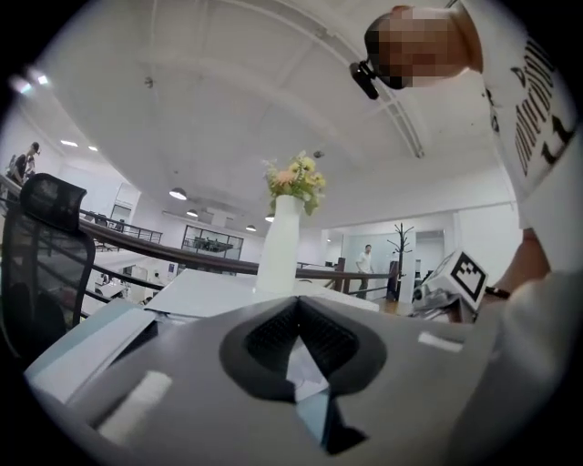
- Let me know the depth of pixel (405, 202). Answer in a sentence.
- The estimated depth of pixel (405, 202) from the camera is 2229mm.
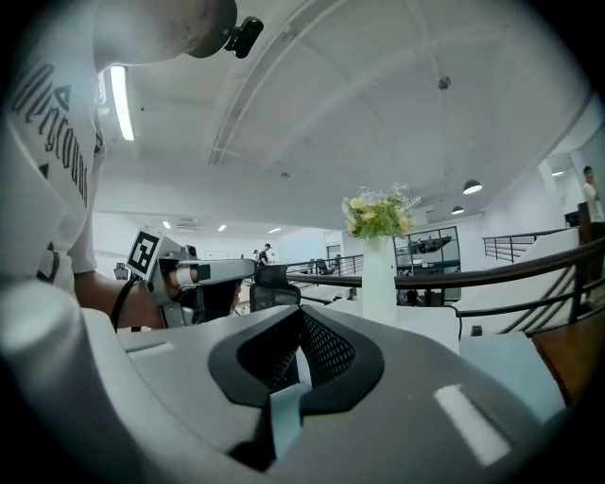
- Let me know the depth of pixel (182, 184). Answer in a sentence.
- The estimated depth of pixel (182, 184) from the camera is 2451mm.
